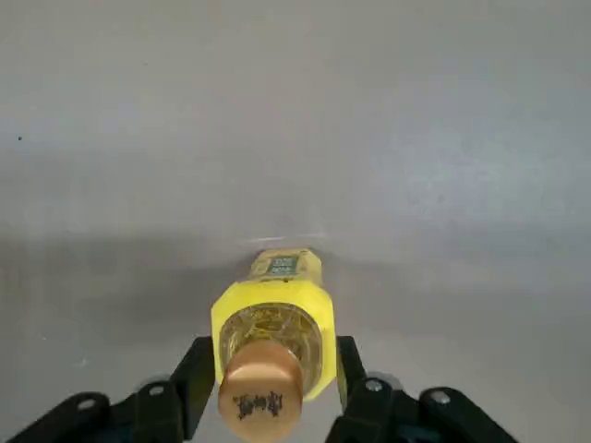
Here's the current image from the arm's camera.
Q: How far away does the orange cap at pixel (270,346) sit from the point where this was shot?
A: 12.6 centimeters
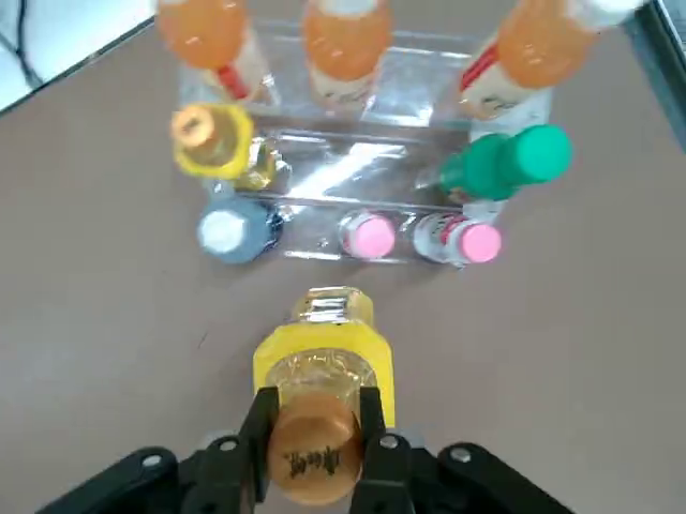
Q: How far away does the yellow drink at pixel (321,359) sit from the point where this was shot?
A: 15.7 centimeters
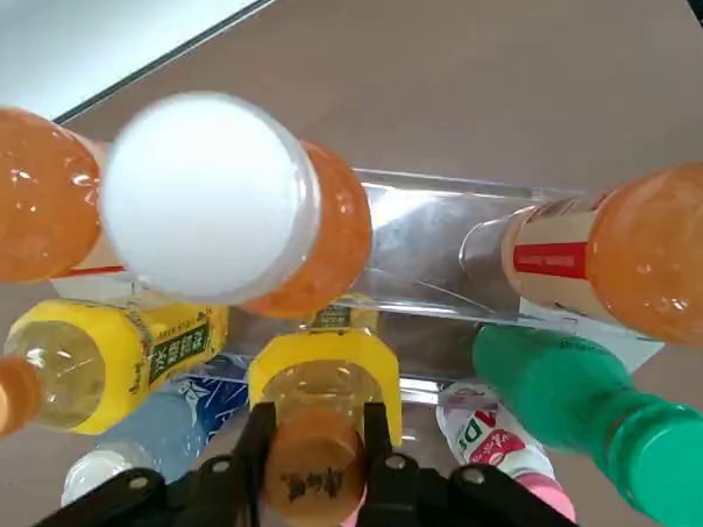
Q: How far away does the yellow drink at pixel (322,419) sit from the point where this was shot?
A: 13.0 centimeters
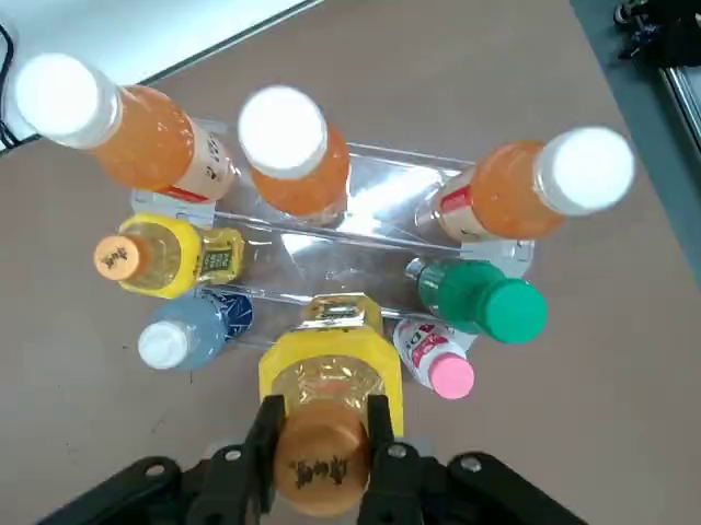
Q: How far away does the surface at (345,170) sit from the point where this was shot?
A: 26.1 centimeters
